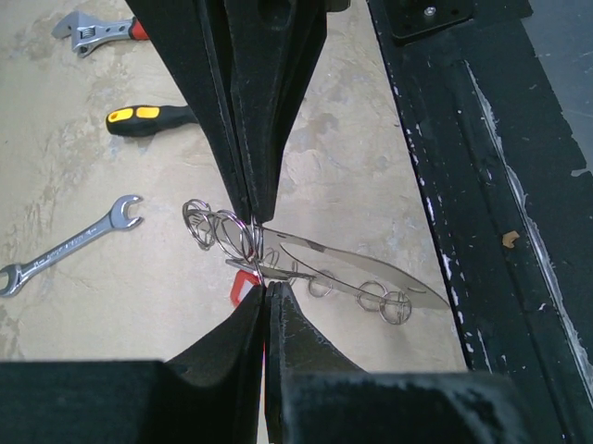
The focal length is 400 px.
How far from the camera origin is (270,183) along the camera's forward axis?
0.14 meters

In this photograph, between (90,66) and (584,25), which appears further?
(90,66)

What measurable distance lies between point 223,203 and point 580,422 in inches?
11.66

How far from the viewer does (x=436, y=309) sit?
28.0 centimetres

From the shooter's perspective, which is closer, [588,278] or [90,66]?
[588,278]

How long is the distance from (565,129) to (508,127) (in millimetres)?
38

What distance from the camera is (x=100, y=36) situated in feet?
1.53

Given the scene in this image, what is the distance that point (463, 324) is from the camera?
0.889 feet

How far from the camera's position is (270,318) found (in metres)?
0.12

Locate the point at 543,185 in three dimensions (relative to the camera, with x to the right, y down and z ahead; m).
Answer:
(0.176, -0.026, 0.283)

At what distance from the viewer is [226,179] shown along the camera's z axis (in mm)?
134

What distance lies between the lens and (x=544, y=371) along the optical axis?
24.8cm

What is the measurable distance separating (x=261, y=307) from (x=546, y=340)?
22.0 cm

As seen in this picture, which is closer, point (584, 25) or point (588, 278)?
point (588, 278)

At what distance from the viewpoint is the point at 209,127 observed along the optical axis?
118 mm

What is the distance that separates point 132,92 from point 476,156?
356 mm

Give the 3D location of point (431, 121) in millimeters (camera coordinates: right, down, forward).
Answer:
(110, -82, 326)
